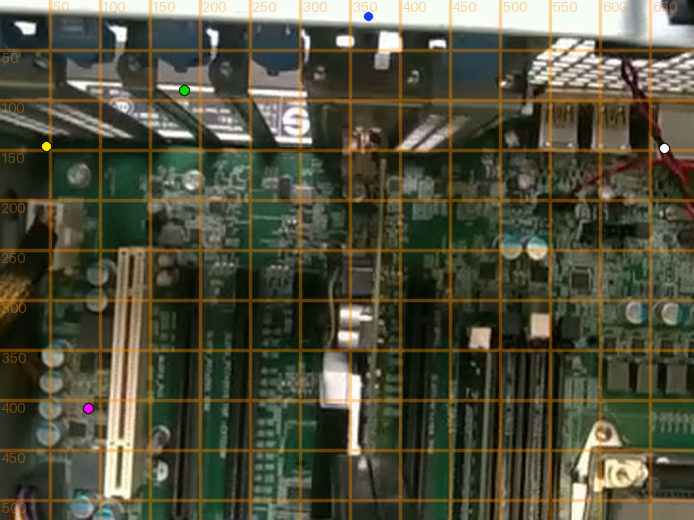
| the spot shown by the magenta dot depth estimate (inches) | 10.7 |
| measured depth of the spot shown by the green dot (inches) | 6.6 |
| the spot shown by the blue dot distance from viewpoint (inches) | 4.7 |
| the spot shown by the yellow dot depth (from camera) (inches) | 10.5 |
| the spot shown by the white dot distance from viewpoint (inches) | 9.4 |
